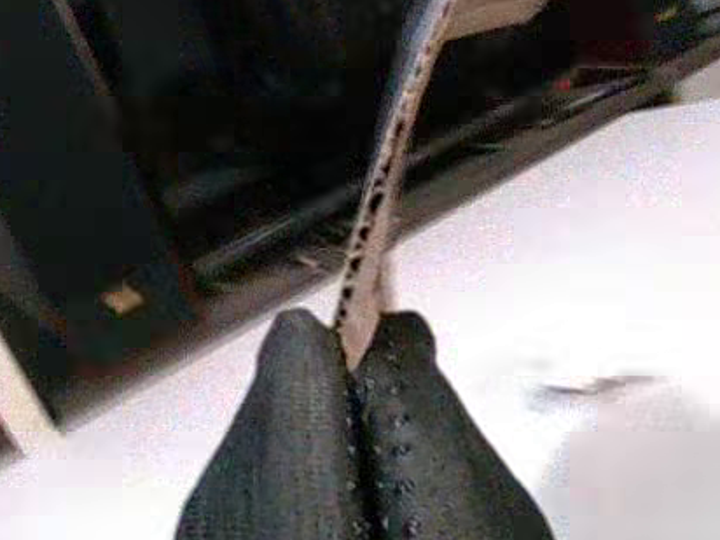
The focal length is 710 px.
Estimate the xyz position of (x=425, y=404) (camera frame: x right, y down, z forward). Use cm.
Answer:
(0.7, 1.4, 7.5)

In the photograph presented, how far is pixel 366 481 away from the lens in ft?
0.232

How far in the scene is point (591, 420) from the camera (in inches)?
15.63

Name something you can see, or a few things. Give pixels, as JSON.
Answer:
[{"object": "sheet", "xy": [422, 83]}]

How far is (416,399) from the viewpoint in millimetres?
76

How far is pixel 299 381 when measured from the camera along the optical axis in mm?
75

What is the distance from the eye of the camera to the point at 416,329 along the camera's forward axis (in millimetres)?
90

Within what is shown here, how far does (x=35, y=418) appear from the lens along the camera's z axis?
3.358ft

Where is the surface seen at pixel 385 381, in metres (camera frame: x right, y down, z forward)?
(0.003, 0.012, 0.079)

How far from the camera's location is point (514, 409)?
0.433 metres

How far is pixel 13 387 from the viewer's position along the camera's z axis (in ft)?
3.306
